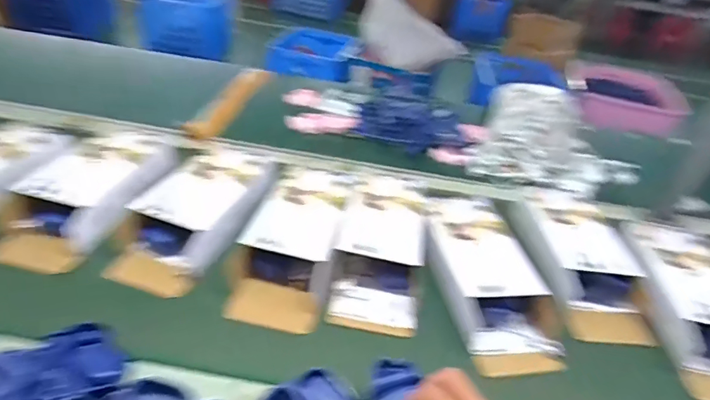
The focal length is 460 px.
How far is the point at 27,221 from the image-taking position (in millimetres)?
550

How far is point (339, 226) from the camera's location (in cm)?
57.3

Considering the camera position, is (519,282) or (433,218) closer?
(519,282)

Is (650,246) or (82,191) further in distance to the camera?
(650,246)

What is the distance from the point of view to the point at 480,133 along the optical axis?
895 millimetres

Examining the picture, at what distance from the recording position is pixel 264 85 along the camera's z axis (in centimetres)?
98.6

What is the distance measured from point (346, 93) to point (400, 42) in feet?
5.502

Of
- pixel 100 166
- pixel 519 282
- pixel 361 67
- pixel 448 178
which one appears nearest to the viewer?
pixel 519 282

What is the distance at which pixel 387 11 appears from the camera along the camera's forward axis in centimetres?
252.9

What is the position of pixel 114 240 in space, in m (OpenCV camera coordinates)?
(-0.289, 0.049, 0.547)

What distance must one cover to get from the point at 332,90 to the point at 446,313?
62.9 cm

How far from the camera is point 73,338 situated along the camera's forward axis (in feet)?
1.390

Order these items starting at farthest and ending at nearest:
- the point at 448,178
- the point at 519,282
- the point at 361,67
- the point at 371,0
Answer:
the point at 371,0, the point at 361,67, the point at 448,178, the point at 519,282

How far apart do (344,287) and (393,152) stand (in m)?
0.358

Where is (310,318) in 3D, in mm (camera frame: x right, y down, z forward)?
(-50, 132, 508)

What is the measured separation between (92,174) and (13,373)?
11.19 inches

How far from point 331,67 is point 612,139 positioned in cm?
142.8

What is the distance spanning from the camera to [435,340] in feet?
1.767

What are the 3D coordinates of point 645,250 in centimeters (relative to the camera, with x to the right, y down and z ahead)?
(39.1, 6.8, 61.3)

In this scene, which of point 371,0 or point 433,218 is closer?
point 433,218

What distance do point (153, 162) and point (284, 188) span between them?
184 millimetres

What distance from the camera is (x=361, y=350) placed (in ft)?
1.729

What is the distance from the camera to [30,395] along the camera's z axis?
356 millimetres
